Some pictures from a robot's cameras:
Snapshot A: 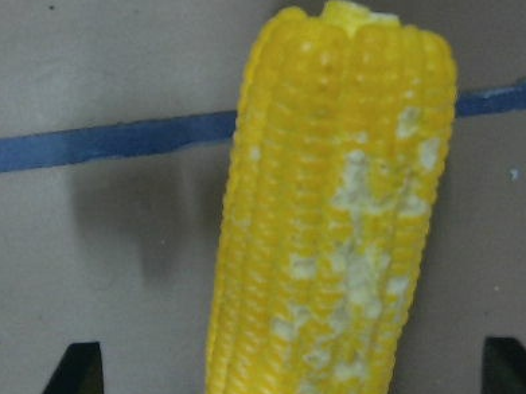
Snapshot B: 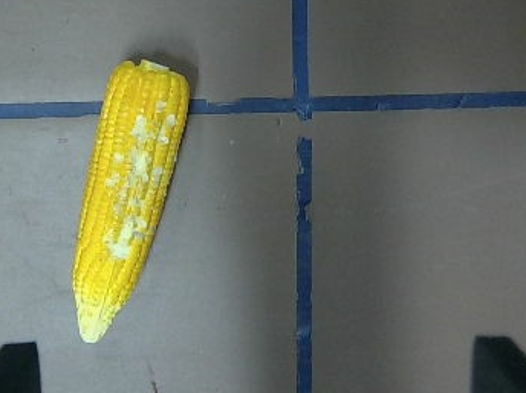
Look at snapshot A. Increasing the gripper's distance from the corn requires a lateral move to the left.
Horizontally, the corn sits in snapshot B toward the left.
